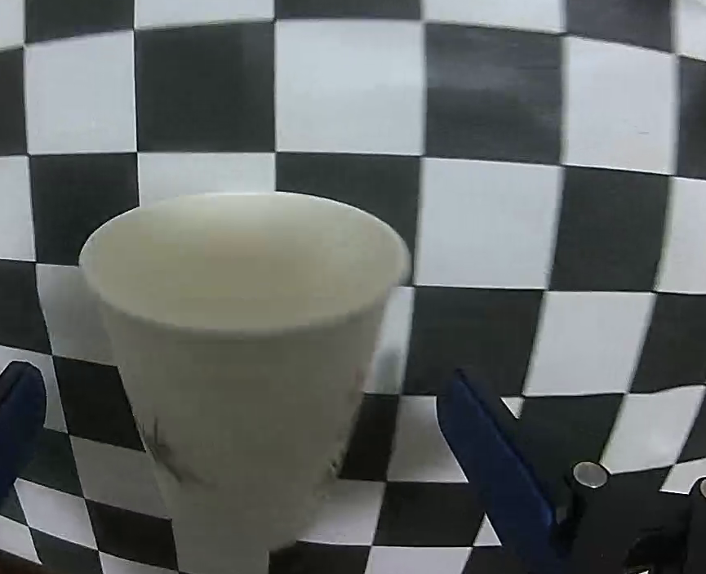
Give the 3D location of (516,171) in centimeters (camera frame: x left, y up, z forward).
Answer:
(-4.8, 3.1, 13.7)

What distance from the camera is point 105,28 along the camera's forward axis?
122mm

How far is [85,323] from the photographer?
0.16m

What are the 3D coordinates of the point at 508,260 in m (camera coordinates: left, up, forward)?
(-0.047, 0.007, 0.146)

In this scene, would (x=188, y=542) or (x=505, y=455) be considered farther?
(x=188, y=542)

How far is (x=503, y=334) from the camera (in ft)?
0.51

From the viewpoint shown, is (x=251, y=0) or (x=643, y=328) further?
(x=643, y=328)

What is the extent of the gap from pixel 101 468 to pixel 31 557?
111mm

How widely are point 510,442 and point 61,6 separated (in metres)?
0.17

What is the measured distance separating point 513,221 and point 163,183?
0.340 feet

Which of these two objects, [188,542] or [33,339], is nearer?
[33,339]

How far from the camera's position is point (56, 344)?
0.16 metres

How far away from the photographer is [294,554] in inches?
7.53

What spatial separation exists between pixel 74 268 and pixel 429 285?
11.4 centimetres

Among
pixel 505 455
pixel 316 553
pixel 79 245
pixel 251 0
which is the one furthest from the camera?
pixel 316 553

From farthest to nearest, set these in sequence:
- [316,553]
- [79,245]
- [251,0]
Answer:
[316,553] > [79,245] > [251,0]

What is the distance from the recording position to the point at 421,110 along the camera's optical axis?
0.13 metres

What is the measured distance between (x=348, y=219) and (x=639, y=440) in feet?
0.48

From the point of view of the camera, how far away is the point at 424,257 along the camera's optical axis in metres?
0.15

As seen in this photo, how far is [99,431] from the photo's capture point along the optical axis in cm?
17.2

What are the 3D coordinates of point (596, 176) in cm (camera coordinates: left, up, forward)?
(-7.5, 3.0, 13.7)

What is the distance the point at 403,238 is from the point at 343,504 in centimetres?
10.3

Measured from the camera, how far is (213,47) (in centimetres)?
12.5
